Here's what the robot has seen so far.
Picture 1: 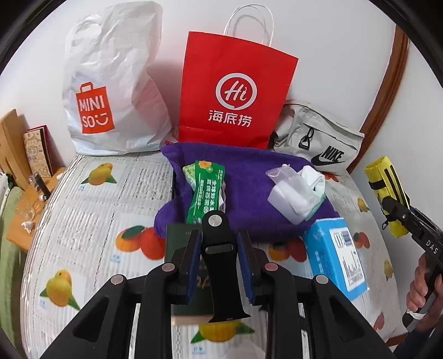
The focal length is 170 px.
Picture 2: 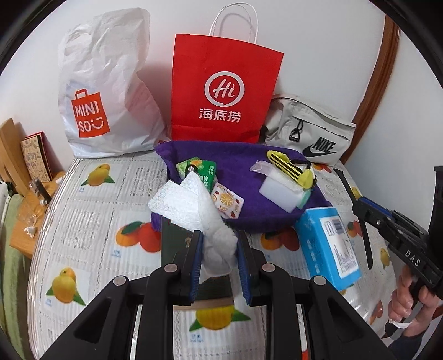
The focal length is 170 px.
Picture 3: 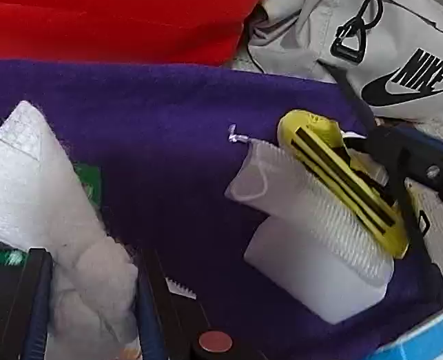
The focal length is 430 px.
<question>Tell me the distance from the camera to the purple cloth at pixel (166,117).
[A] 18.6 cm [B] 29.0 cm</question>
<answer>[B]</answer>
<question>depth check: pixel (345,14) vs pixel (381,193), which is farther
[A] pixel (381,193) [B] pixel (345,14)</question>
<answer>[B]</answer>
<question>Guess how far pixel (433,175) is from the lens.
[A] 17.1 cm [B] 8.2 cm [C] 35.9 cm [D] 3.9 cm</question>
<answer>[A]</answer>
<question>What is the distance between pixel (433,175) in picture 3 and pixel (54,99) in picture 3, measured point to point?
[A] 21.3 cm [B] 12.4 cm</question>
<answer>[A]</answer>
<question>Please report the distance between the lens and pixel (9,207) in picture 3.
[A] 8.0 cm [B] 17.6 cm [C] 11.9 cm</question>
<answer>[C]</answer>
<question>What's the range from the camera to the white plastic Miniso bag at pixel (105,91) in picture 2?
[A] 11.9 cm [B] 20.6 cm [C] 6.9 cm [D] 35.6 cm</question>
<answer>[B]</answer>
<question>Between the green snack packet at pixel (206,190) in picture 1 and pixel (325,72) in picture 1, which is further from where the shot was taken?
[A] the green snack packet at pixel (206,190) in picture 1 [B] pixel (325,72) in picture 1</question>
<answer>[B]</answer>
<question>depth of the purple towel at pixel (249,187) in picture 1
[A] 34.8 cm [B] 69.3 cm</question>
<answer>[A]</answer>
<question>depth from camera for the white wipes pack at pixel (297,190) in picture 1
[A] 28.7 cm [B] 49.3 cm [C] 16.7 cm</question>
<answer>[A]</answer>
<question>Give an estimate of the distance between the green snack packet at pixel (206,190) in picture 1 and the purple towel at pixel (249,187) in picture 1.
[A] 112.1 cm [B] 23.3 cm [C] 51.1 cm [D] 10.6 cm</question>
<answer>[D]</answer>
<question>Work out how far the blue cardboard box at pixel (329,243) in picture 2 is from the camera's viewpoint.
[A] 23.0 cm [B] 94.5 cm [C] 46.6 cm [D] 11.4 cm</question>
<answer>[A]</answer>
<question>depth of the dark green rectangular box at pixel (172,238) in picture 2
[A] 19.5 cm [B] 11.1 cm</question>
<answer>[A]</answer>
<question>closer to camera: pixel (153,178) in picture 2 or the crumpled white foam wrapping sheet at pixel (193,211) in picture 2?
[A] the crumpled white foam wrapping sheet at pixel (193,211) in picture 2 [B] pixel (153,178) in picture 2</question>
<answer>[A]</answer>
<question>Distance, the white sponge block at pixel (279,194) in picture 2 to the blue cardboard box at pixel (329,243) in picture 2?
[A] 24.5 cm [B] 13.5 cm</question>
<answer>[B]</answer>
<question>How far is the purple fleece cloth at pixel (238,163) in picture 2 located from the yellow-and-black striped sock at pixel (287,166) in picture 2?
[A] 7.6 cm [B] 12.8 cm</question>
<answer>[B]</answer>
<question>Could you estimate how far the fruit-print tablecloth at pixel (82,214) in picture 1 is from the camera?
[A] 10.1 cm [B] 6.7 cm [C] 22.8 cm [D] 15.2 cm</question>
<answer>[C]</answer>
